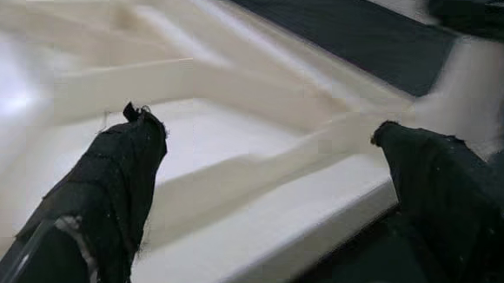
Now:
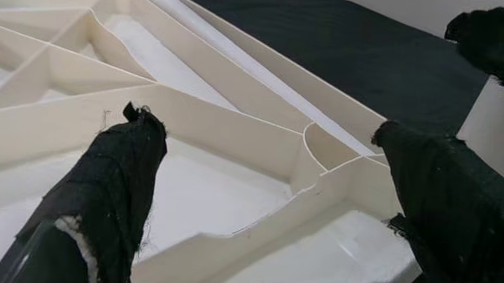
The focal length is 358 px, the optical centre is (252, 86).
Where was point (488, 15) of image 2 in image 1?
moved
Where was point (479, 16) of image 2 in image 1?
moved
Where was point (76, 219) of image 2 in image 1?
on the gripper
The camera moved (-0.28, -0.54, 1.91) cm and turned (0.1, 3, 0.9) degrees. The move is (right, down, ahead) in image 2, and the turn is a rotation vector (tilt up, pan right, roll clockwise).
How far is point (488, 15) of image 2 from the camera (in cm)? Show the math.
In image 1: it moved, so can't triangulate
Depth by eye ~ 15.2 cm
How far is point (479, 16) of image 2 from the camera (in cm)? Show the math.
In image 1: it moved, so can't triangulate
Depth by eye ~ 15.4 cm
